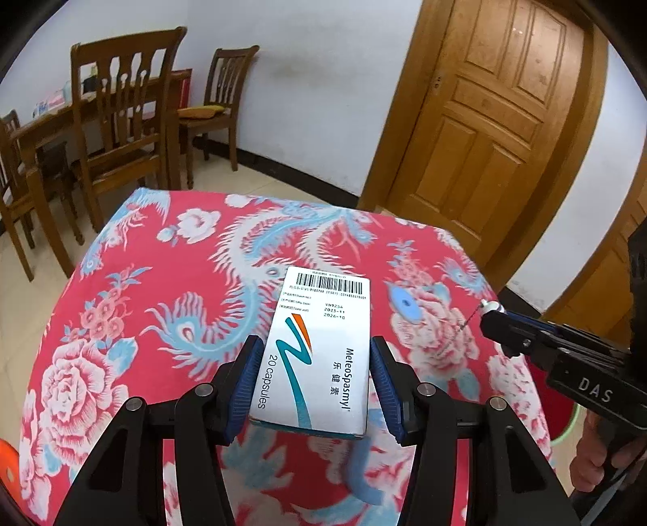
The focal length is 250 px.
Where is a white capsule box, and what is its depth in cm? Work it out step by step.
Location: (320, 356)
Opposite edges: (265, 344), (369, 361)
Size in the image = √((369 - 265)² + (361 - 344)²) = 105 px
Actual size ≈ 4.9 cm
Distance from the camera = focal length · actual size / size in the image = 250 · 4.9 / 105 = 11.7 cm
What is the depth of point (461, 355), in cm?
23.0
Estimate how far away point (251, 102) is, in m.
1.33
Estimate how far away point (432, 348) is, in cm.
22.9
